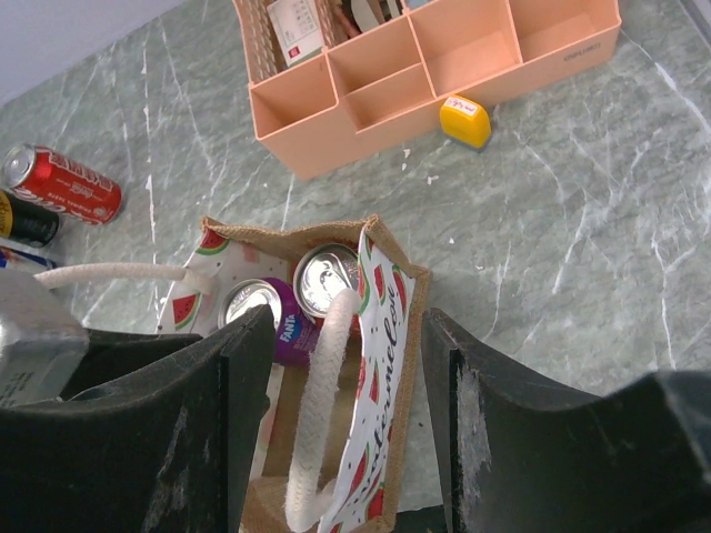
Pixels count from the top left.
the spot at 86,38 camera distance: 0.660 m.
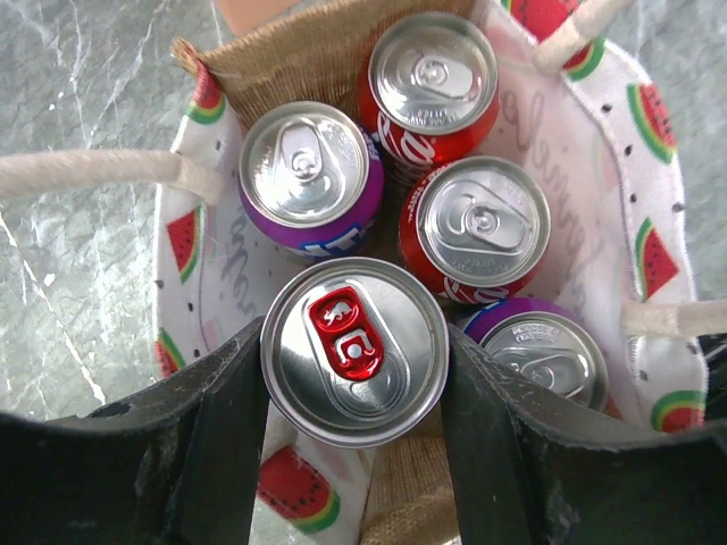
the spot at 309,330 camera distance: 0.123 m.
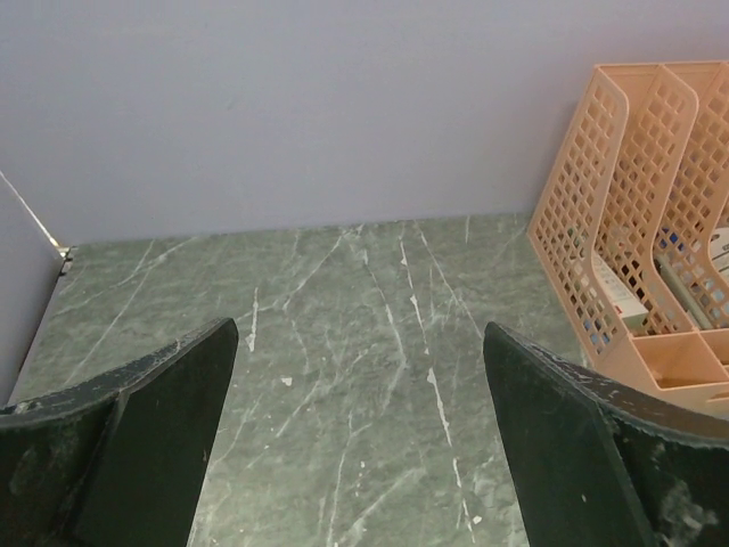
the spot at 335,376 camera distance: 0.552 m.
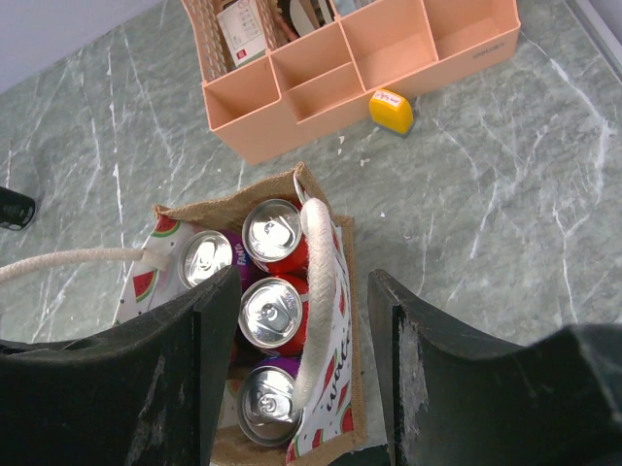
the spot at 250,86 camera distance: 0.431 m.
